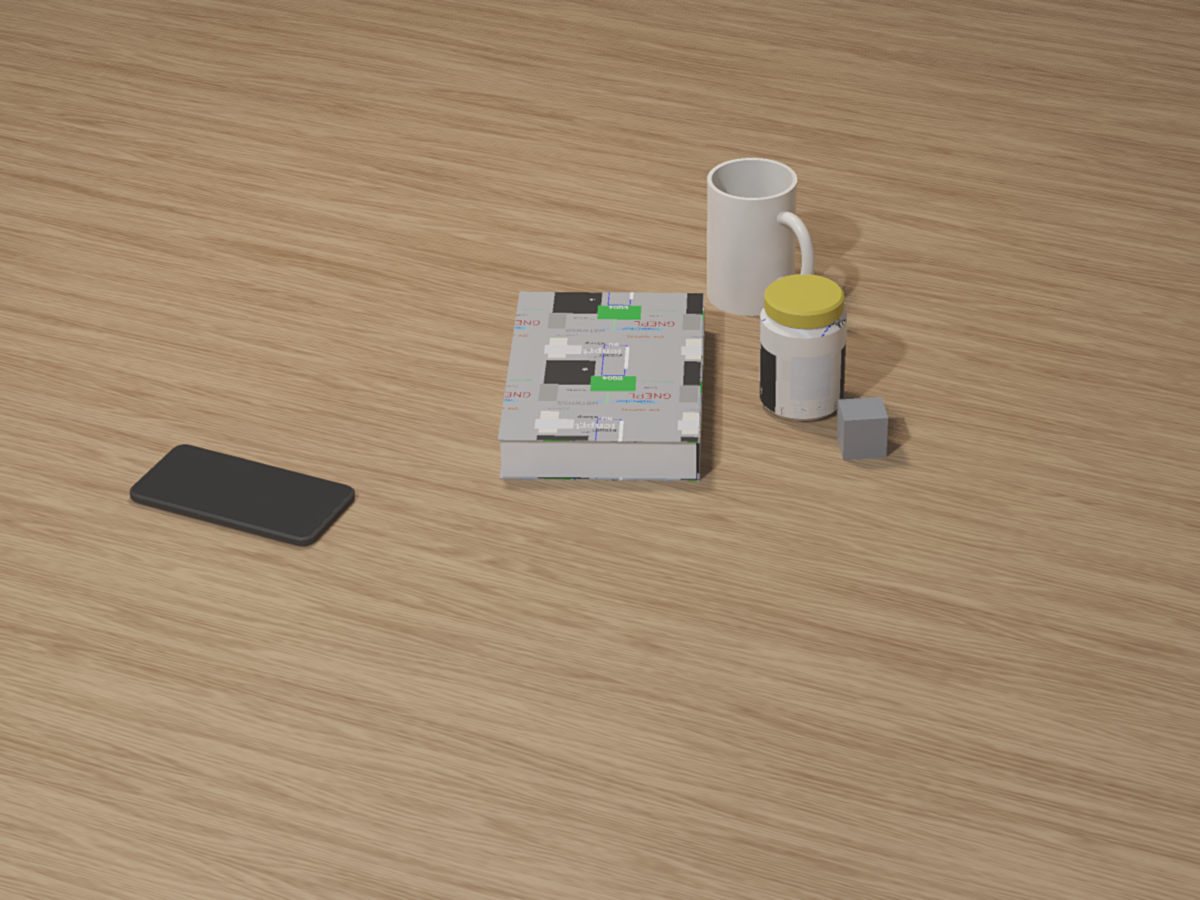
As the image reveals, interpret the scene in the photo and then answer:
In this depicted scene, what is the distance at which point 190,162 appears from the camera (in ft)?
7.91

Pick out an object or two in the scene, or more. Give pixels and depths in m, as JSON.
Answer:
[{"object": "mug", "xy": [752, 232], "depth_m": 2.128}, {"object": "block", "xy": [862, 428], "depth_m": 1.980}]

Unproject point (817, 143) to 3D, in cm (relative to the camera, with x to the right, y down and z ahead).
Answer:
(19.3, -27.2, 241.8)

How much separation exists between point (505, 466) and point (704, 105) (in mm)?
625

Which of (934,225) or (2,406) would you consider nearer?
(2,406)

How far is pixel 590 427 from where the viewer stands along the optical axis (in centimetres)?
197.5

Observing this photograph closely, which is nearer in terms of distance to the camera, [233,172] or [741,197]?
[741,197]

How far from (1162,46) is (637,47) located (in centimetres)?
49.6

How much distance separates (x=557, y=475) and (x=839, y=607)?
0.25 m

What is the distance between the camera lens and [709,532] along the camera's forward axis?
1921 mm

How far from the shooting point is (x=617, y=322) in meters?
2.10

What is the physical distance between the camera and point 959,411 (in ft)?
6.71

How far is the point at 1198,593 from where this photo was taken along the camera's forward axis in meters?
1.85

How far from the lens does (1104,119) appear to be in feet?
8.03

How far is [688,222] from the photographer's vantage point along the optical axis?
2.30m

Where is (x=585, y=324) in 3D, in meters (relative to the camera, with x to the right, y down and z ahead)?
(-0.011, -0.097, 2.097)

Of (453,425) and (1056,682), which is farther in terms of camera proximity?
(453,425)

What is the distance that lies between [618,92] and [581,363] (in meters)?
0.53
